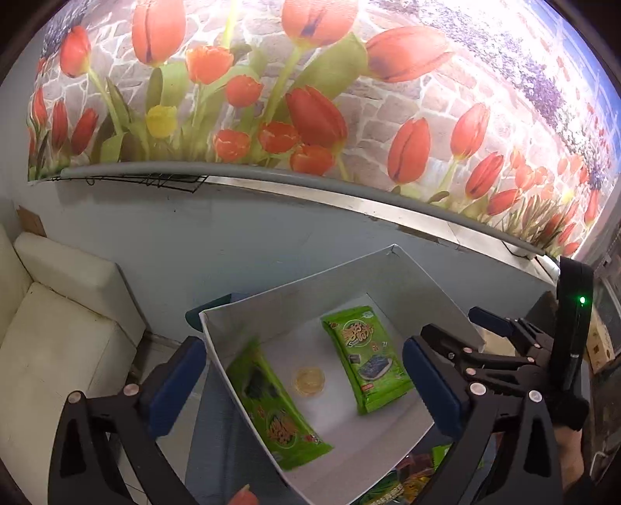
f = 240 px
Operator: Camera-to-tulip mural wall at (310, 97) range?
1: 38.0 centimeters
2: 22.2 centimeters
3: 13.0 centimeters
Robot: 2: 22.2 centimeters
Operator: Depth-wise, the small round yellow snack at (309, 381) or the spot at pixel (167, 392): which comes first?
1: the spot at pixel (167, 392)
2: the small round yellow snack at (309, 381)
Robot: 1: the spot at pixel (167, 392)
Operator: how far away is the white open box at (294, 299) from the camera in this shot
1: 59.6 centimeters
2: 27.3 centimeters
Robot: 2: 27.3 centimeters
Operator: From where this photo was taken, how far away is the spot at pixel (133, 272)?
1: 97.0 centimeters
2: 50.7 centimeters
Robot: 2: 50.7 centimeters
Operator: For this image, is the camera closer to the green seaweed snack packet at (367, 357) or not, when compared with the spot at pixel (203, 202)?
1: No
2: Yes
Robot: 2: Yes
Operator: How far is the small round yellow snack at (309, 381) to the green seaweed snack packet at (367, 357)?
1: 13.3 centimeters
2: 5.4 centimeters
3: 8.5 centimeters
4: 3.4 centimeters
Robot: 3: 8.5 centimeters
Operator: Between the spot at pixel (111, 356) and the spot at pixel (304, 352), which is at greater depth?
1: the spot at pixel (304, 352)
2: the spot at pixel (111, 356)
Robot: 2: the spot at pixel (111, 356)
